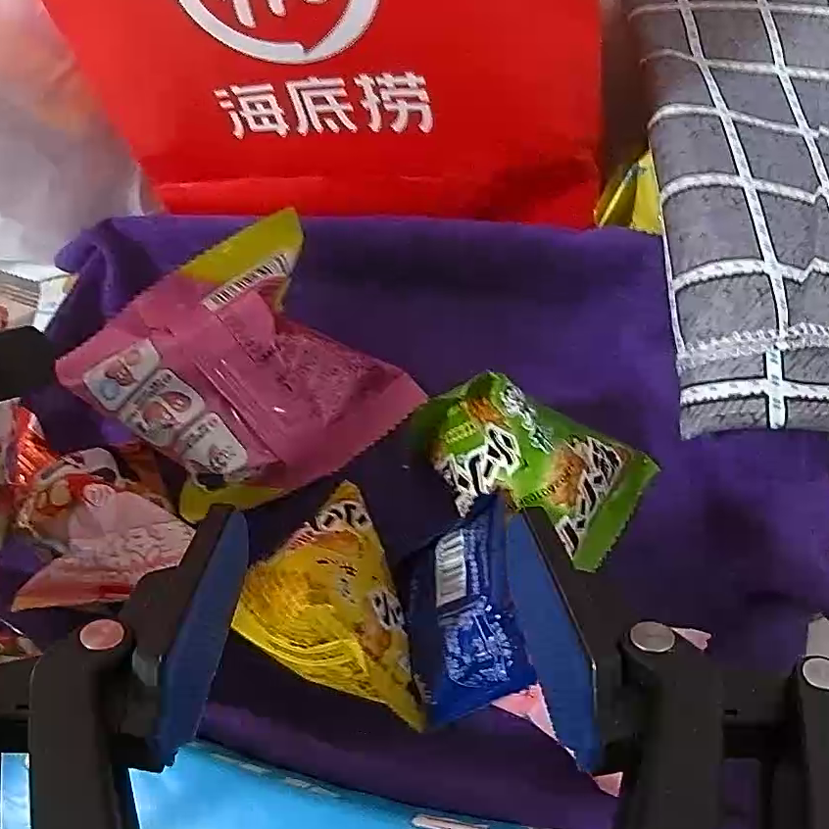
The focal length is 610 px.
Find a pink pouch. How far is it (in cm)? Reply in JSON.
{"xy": [247, 384], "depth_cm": 19.7}
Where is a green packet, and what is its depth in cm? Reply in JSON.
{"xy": [531, 453], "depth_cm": 16.9}
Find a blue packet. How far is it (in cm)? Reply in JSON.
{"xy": [463, 620], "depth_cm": 15.8}
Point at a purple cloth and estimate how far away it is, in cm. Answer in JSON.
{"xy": [512, 307], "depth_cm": 25.1}
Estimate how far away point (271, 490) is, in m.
0.22
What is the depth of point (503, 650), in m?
0.15
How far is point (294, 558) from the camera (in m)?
0.17
